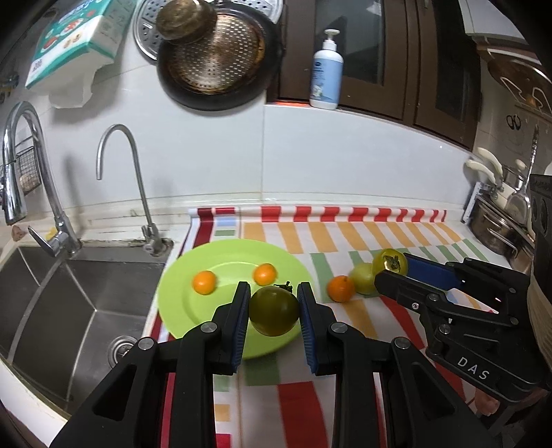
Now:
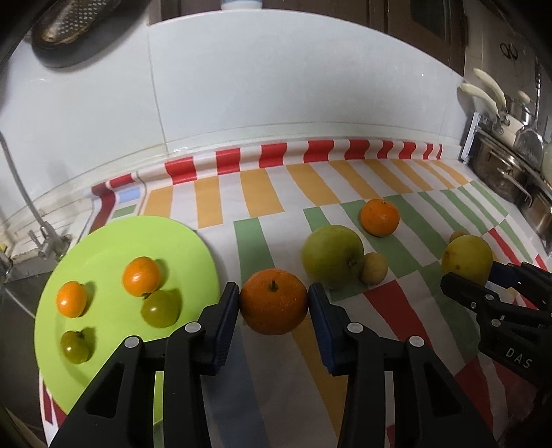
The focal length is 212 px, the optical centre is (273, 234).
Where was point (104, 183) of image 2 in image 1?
[209, 208]
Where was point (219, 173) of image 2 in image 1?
[294, 220]
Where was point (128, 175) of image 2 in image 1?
[232, 208]
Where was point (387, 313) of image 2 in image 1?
[391, 307]
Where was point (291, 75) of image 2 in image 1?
[349, 161]
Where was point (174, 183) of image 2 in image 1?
[263, 221]
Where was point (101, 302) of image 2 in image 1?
[227, 287]
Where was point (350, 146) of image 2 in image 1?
[378, 213]
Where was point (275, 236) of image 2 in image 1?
[335, 266]
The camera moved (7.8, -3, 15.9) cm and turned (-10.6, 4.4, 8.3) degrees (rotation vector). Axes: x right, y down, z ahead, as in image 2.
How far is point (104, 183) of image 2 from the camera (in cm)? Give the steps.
In image 1: (209, 208)
Lens distortion: too large to triangulate
Estimated depth: about 23.7 cm
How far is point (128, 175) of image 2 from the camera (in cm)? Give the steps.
In image 1: (232, 208)
Lens distortion: too large to triangulate
Estimated depth: about 24.5 cm
